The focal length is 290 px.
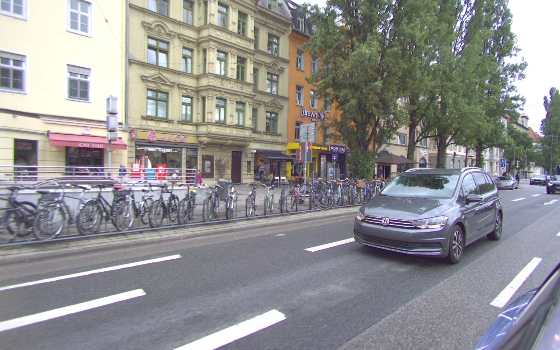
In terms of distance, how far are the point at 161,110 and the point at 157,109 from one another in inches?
24.3

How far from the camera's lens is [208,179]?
21659 millimetres

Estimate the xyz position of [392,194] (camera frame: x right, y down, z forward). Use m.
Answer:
(2.38, 0.45, 5.94)

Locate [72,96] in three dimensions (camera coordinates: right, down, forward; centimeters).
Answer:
(-1159, -414, 1648)

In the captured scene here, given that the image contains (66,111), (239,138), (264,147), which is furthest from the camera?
(264,147)

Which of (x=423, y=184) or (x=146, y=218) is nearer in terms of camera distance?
(x=423, y=184)

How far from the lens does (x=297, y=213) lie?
33.1 ft

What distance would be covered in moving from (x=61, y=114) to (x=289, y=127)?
17.1 metres

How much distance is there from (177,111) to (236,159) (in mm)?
5871

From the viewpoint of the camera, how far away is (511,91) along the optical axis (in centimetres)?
3508

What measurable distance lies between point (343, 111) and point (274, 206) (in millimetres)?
11773

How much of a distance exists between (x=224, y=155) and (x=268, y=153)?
3.68 meters

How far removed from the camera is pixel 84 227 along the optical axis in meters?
7.03

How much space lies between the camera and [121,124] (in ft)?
58.1

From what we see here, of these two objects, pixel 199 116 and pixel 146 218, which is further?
pixel 199 116

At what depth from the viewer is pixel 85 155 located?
739 inches

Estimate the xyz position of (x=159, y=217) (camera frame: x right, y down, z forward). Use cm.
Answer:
(-324, 122, 806)

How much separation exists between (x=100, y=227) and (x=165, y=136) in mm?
13567

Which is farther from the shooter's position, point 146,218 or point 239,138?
point 239,138

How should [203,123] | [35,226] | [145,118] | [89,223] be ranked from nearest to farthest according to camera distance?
1. [35,226]
2. [89,223]
3. [145,118]
4. [203,123]

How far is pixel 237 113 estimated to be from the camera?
73.2 ft

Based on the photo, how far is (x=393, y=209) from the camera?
5.19 metres

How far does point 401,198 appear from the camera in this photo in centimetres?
557
